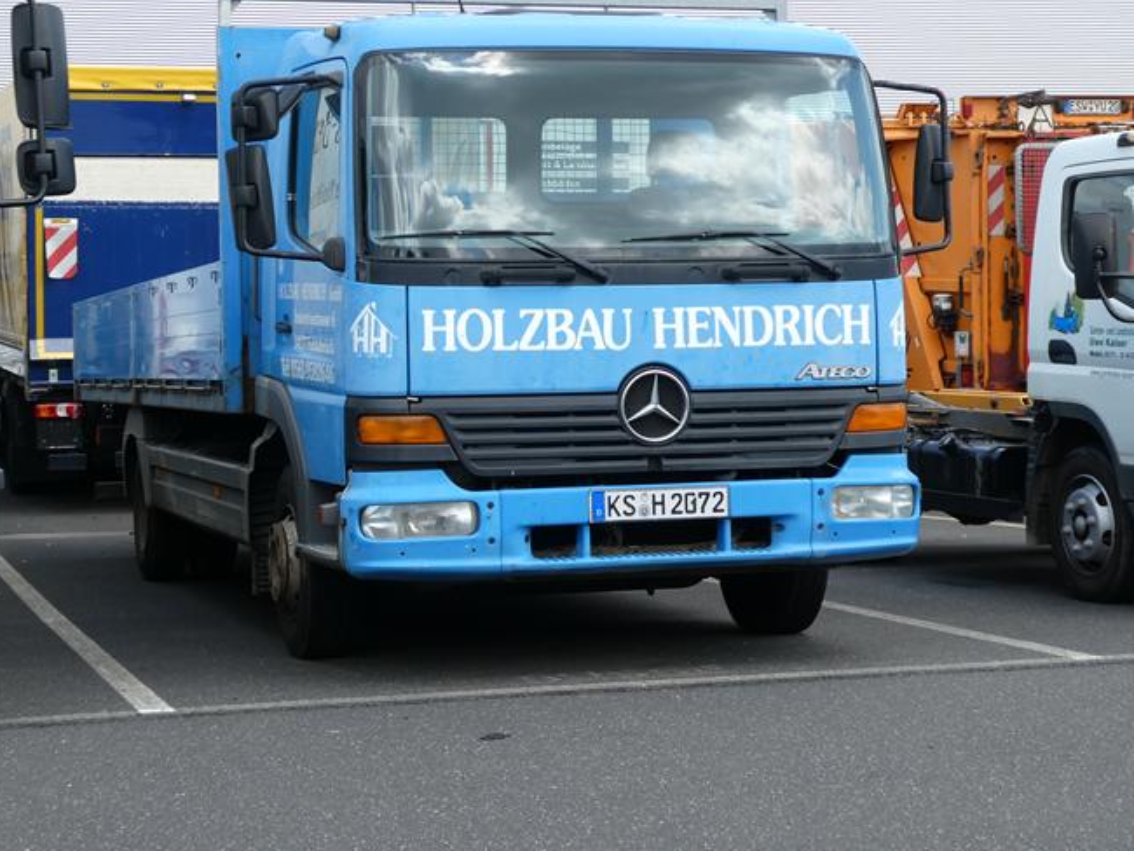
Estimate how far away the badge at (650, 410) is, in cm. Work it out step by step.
Edge pixels: (654, 365), (654, 444)
Actual span ≈ 28.2 cm
Span in the image = 444 - 365 = 79 px
Focal length ≈ 2300 px
Depth = focal length · actual span / span in the image = 2300 · 28.2 / 79 = 821.0 cm
